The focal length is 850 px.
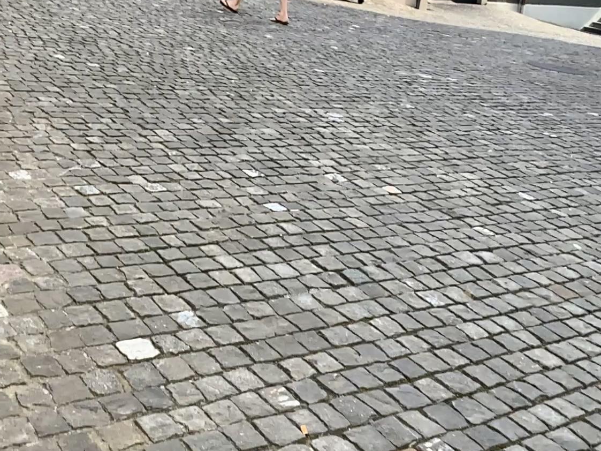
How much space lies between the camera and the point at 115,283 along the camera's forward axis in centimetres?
285

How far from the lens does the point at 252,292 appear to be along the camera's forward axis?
3.02 m

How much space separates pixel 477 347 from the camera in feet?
9.76

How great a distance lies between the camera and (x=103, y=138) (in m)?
4.36

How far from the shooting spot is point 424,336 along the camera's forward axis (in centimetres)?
297

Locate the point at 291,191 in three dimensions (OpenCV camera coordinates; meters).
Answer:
(-0.04, -0.17, 4.16)

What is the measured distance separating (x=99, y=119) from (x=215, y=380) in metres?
2.62

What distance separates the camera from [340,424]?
236 centimetres

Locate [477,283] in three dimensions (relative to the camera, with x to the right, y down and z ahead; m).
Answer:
(0.70, 0.23, 3.51)

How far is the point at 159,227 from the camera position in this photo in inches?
134

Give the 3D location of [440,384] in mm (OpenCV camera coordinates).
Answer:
(426, 484, 2687)

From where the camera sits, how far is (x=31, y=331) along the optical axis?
245 cm

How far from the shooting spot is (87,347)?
2.44m
